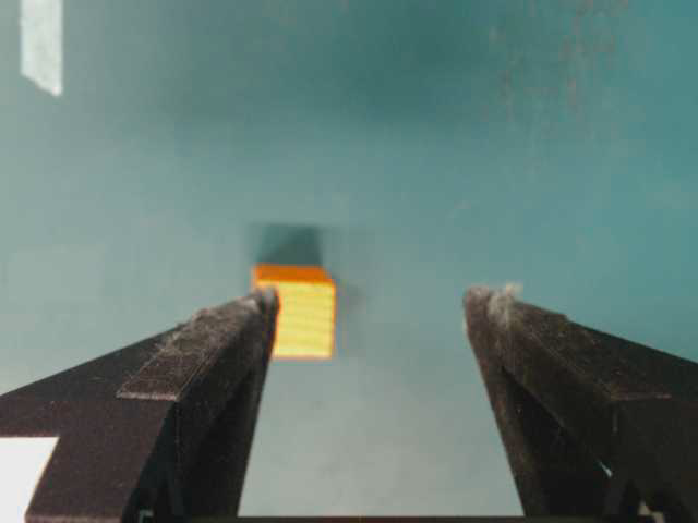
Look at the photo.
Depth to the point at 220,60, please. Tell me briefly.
The distance from the camera to the point at 220,60 is 23.8 centimetres.

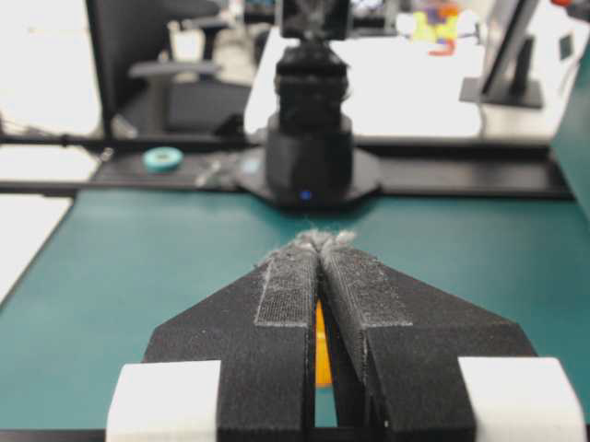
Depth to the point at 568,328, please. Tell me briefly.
The distance from the camera to the point at 568,328 is 53.6 centimetres.

